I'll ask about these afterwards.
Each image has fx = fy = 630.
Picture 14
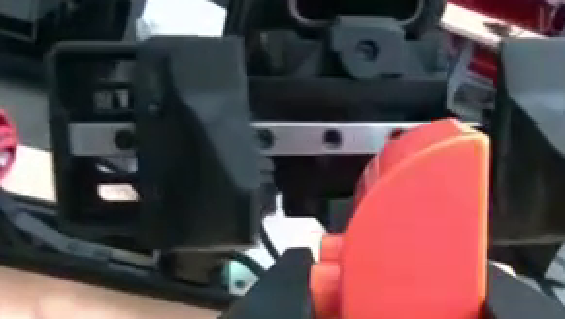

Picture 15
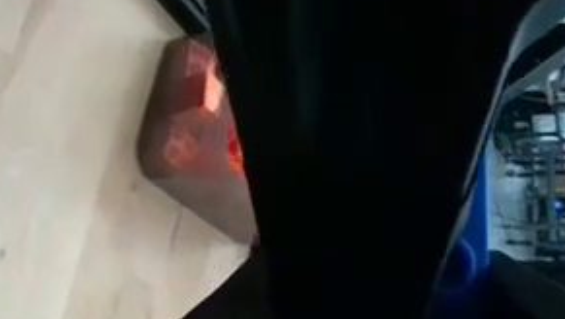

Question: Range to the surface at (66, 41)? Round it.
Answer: About 17 inches.

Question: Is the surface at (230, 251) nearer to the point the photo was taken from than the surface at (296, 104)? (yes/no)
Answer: No.

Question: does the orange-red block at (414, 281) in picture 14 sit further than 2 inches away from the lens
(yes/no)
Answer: Yes.

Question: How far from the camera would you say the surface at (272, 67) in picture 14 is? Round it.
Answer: Maybe 8 inches.

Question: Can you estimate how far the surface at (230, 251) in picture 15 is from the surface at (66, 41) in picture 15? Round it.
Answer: Approximately 10 inches.

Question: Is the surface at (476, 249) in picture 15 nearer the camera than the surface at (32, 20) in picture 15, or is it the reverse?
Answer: Going with the surface at (476, 249) in picture 15.

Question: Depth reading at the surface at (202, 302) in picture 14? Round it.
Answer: The camera is 21 inches from the surface at (202, 302) in picture 14.

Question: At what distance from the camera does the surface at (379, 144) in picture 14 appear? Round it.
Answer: Depth: 8 inches.

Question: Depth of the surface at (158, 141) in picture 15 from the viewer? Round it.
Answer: I'd say 19 inches.

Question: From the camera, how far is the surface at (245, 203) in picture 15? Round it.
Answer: 20 inches from the camera.

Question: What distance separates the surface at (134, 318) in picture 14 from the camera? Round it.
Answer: I'd say 20 inches.

